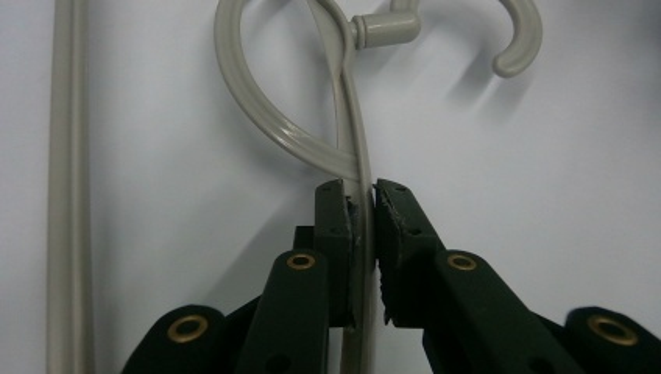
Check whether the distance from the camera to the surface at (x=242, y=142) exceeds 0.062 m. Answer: yes
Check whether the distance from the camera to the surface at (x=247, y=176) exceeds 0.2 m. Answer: no
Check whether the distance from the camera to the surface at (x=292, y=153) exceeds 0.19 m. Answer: no
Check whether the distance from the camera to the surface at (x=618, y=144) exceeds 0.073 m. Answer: yes
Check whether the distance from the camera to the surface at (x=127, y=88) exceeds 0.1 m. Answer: yes
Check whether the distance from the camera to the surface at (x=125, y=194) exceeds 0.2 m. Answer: no
